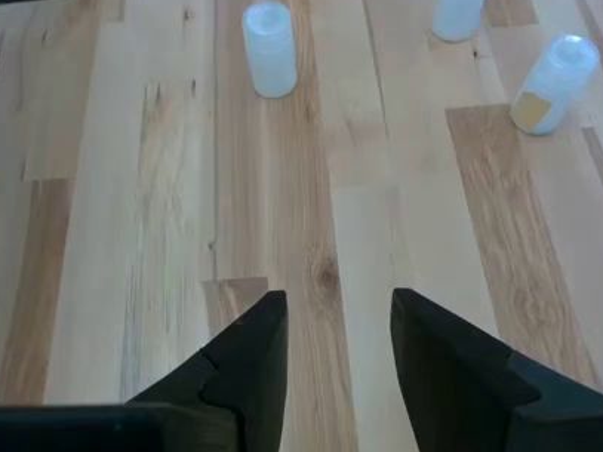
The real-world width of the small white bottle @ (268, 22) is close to 0.032 m.
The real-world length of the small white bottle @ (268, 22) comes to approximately 0.065 m.
